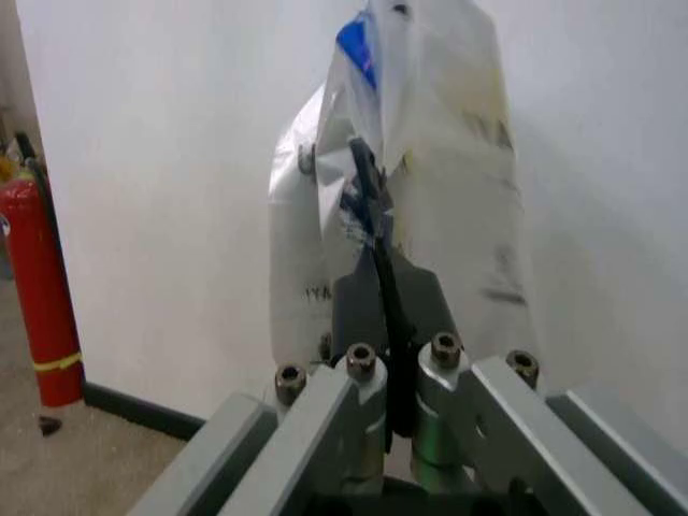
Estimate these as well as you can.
The estimated depth of the spot at pixel (543, 311) from the camera is 47.2 cm.
The spot at pixel (665, 36) appears at a camera distance of 38.0 cm.
Between the spot at pixel (32, 255) and the spot at pixel (593, 85), the object deeper in the scene is the spot at pixel (32, 255).
